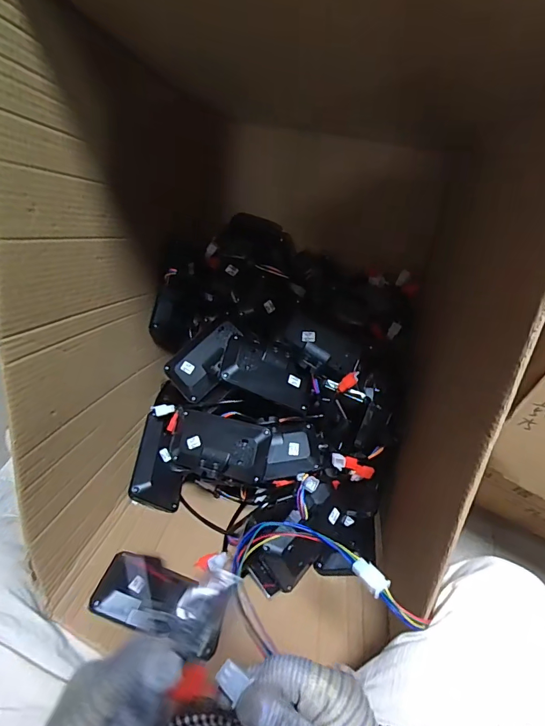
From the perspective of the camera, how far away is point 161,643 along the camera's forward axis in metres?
0.262

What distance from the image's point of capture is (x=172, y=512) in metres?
0.691

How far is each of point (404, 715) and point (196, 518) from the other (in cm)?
42.1

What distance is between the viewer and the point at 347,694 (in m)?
0.256

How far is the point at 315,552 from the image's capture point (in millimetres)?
641

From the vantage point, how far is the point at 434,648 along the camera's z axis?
381 mm

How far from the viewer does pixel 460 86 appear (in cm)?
63.0

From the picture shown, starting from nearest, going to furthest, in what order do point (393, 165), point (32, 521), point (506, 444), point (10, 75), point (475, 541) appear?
point (10, 75) < point (32, 521) < point (506, 444) < point (393, 165) < point (475, 541)

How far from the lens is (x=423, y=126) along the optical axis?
679mm

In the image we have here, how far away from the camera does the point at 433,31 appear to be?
24.18 inches

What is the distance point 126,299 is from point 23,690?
0.460 m

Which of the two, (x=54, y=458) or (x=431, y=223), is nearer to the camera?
(x=54, y=458)

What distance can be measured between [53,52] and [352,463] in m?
0.622

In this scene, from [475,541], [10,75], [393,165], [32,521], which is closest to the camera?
[10,75]

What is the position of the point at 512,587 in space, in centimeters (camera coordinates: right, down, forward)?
(23.4, 21.9, 41.5)

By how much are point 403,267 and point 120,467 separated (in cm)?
58.0

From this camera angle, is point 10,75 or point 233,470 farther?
point 233,470

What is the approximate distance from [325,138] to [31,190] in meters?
0.513

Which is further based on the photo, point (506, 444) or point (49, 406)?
point (506, 444)

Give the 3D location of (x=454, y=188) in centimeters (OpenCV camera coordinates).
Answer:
(29.5, -28.4, 69.2)

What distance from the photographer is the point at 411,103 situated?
0.672 m

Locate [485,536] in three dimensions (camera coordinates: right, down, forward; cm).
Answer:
(41.7, 34.1, 83.4)

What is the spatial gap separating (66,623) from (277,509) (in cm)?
29.6
